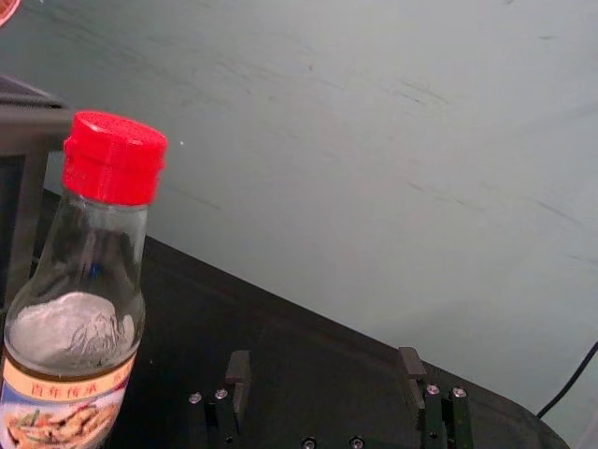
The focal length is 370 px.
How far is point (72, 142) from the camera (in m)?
0.123
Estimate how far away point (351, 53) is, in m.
0.597
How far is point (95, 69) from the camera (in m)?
0.678
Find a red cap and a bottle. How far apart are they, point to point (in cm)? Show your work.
Red cap: at (115, 153), depth: about 12.2 cm
Bottle: at (73, 329), depth: about 13.6 cm
Difference in the image plane: about 6.7 cm
Depth difference = 13.6 - 12.2 = 1.4 cm
Total distance = sqrt(difference in the image plane^2 + depth difference^2) = sqrt(6.7^2 + 1.4^2) = 6.8 cm
